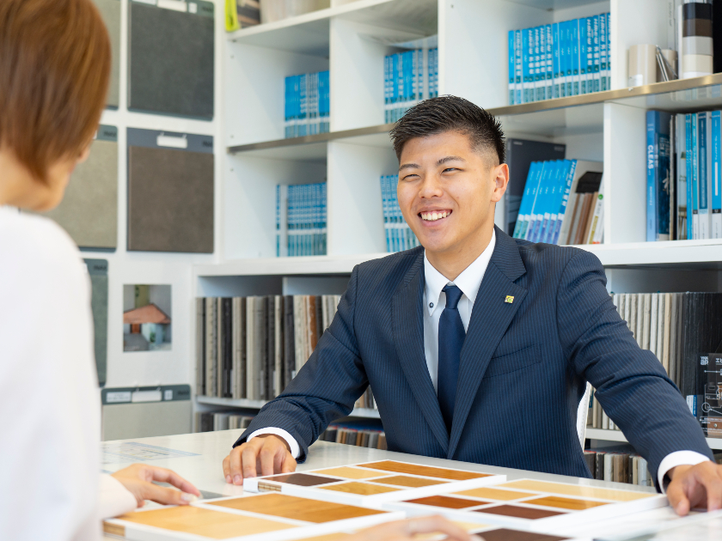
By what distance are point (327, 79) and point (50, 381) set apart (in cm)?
292

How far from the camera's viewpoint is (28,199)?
0.69 m

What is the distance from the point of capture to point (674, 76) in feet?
7.93

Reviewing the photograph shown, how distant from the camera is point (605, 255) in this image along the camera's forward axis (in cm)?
237

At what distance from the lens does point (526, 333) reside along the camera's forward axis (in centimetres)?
171

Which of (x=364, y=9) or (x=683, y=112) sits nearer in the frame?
(x=683, y=112)

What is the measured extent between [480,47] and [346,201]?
2.49 ft

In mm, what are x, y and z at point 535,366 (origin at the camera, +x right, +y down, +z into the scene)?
(350, 193, 1688)

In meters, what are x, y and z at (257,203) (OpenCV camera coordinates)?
(-0.45, -0.29, 3.62)

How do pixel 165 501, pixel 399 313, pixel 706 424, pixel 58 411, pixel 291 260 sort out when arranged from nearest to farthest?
pixel 58 411 < pixel 165 501 < pixel 399 313 < pixel 706 424 < pixel 291 260

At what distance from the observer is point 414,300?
184 centimetres

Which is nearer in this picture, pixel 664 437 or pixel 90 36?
pixel 90 36

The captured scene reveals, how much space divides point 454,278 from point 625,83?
36.8 inches

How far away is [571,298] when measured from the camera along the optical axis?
1683mm

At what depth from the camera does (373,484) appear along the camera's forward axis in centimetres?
122

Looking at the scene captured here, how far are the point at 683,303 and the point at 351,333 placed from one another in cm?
95

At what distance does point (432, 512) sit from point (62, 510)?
56 cm

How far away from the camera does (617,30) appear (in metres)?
2.38

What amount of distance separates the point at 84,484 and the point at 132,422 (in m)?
2.75

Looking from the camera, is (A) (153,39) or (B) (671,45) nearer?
(B) (671,45)

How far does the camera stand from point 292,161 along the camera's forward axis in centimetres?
375

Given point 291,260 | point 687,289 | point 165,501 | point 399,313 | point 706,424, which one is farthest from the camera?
point 291,260

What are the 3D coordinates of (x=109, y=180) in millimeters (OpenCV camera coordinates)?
(-959, -343, 3205)
